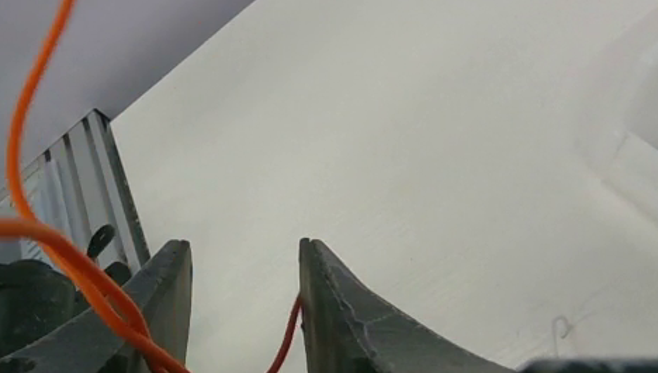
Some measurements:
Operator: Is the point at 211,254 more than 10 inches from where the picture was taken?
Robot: Yes.
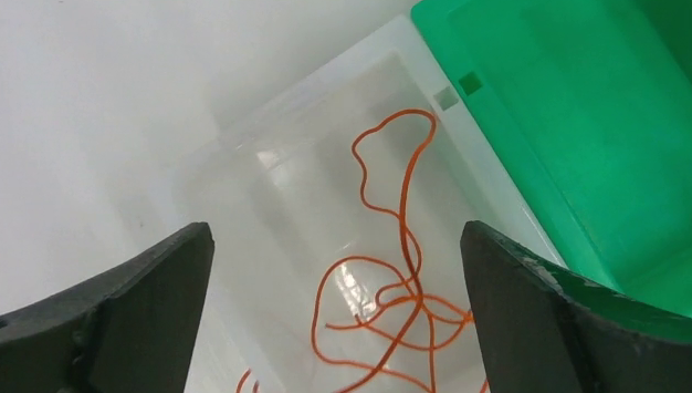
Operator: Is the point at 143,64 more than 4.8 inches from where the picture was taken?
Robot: Yes.
